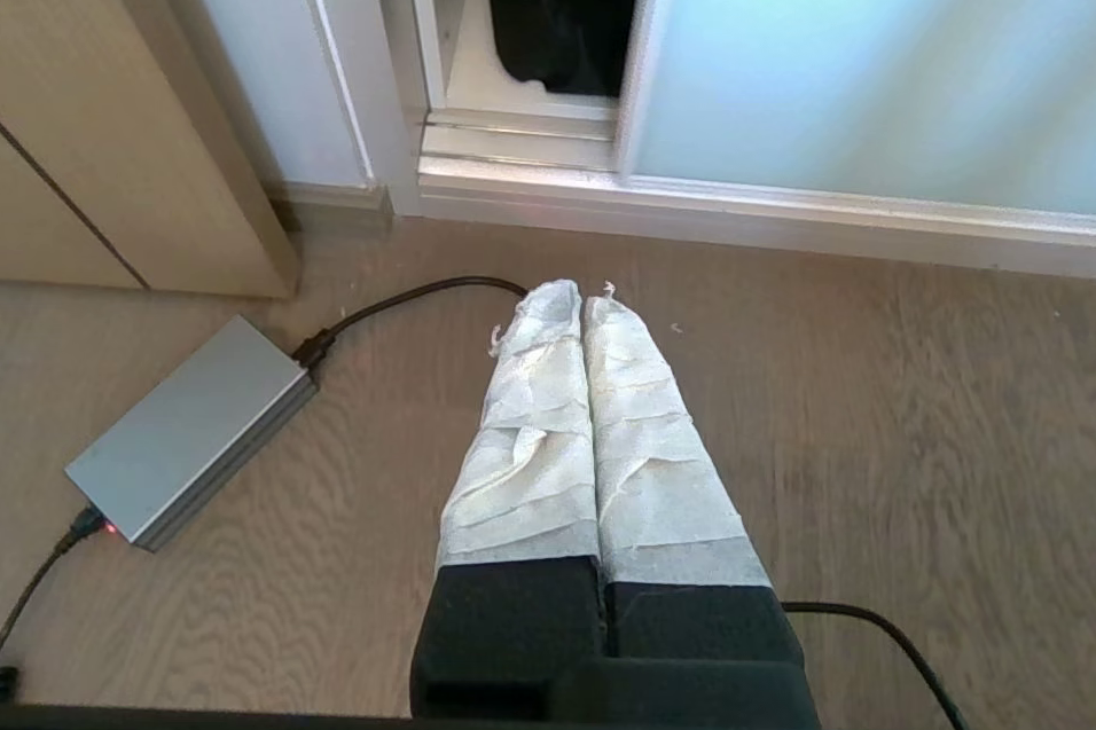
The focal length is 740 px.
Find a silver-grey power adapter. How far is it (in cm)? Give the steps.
Location: (163, 460)
Endpoints: (105, 514), (280, 350)
Size in the image = sqrt((280 - 105)^2 + (514 - 350)^2) = 240 px
Physical size: about 21.6 cm
Depth = focal length * physical size / size in the image = 740 * 21.6 / 240 = 66.6 cm
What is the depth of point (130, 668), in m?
0.666
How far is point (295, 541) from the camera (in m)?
0.713
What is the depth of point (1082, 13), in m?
0.553
